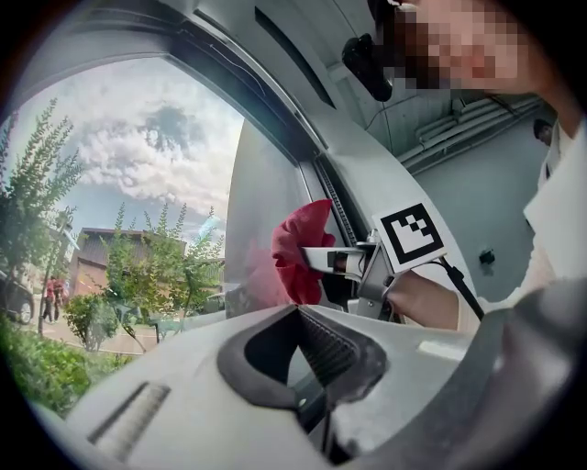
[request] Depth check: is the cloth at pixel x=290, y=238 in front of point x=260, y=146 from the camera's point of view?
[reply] Yes.
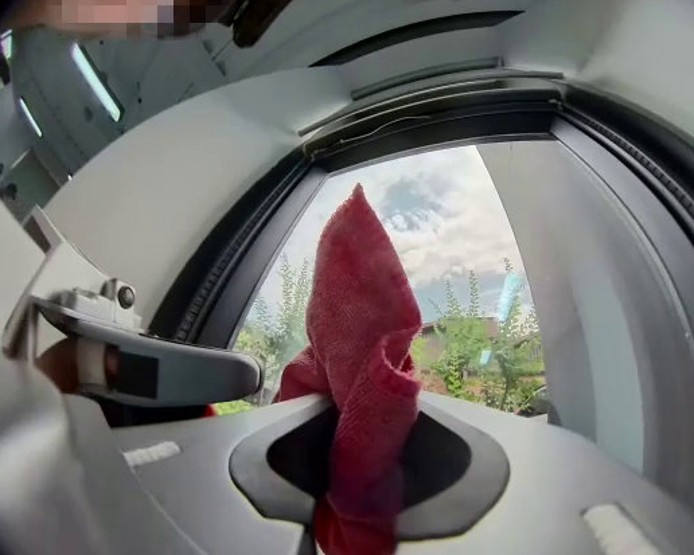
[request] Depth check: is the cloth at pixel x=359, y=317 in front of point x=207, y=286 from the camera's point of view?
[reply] Yes.
